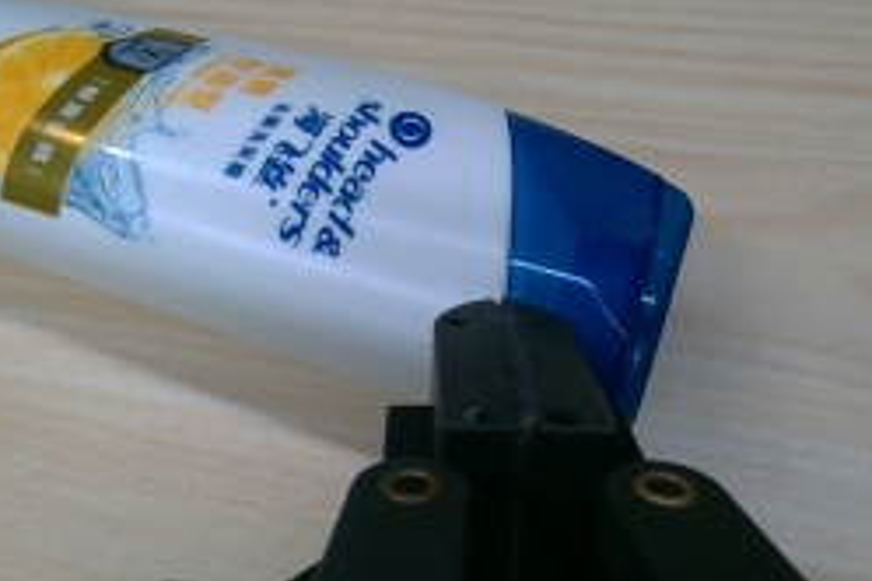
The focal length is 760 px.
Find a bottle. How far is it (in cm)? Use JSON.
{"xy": [288, 194], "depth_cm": 12.2}
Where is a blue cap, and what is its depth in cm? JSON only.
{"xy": [604, 218], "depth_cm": 11.6}
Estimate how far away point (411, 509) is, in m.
0.068
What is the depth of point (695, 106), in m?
0.166
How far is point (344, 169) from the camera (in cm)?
12.2
